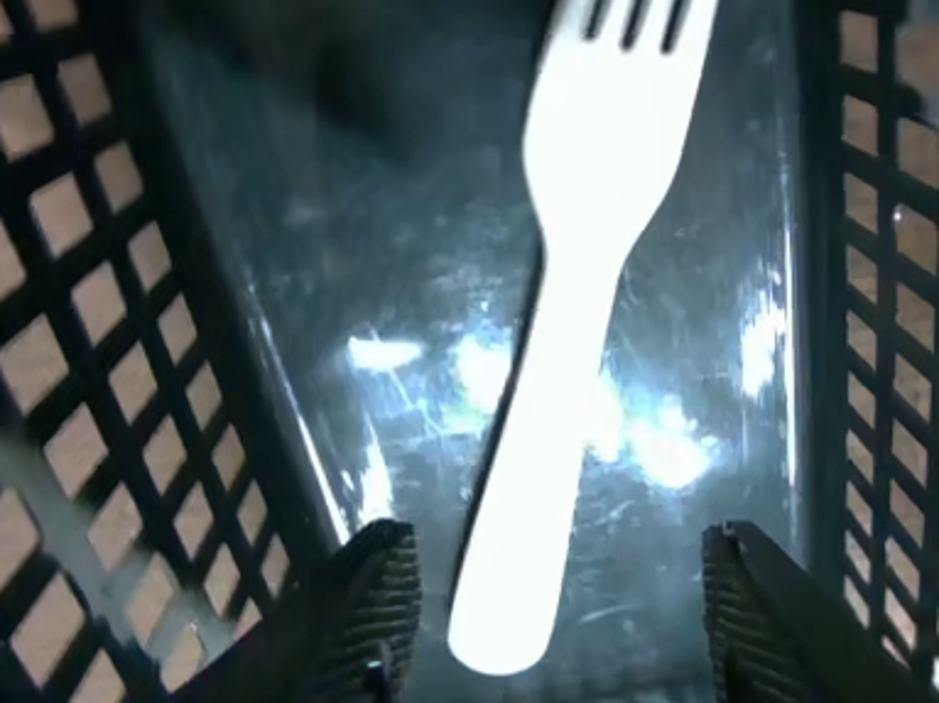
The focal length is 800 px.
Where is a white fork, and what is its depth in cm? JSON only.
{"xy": [621, 62], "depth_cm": 12.4}
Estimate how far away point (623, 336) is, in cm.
14.8
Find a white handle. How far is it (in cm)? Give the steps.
Position in the image: (518, 549)
Edges: (496, 456), (579, 474)
Size in the image = √((579 - 496)² + (474 - 456)²) = 85 px
Physical size ≈ 1.7 cm
Depth = focal length · physical size / size in the image = 800 · 1.7 / 85 = 16.0 cm
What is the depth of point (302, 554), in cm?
14.8
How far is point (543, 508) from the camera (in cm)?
16.2
